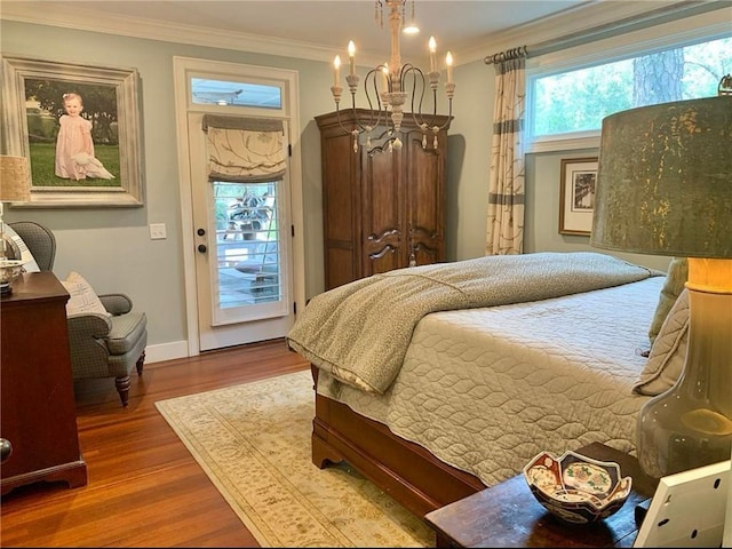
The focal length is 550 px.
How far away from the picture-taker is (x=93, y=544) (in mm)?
460

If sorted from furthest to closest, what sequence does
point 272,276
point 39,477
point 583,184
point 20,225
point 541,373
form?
point 272,276, point 583,184, point 20,225, point 39,477, point 541,373

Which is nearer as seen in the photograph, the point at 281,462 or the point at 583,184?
the point at 281,462

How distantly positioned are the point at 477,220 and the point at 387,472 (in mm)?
3276

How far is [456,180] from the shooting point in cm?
523

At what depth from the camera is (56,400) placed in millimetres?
2309

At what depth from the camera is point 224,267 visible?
4641 mm

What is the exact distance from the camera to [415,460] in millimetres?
2053

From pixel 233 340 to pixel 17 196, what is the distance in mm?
2371

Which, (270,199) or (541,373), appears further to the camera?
(270,199)

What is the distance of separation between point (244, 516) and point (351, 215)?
4170 mm

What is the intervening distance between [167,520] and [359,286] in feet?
6.80

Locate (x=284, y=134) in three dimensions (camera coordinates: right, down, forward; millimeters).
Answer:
(-708, -1214, 4750)

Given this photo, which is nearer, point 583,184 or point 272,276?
point 583,184

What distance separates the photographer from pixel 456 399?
1896 millimetres

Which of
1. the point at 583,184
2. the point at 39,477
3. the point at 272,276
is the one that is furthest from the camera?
the point at 272,276

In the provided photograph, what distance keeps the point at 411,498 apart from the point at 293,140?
3.50 m

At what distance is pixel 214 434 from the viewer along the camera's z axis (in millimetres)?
3021

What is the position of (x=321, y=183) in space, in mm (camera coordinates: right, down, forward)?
(-399, -823, 4965)

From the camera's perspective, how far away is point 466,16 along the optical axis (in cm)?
410

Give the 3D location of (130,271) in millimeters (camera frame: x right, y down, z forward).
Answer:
(-1818, -22, 4242)

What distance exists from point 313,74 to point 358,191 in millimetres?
1202

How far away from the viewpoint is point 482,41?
15.6 feet
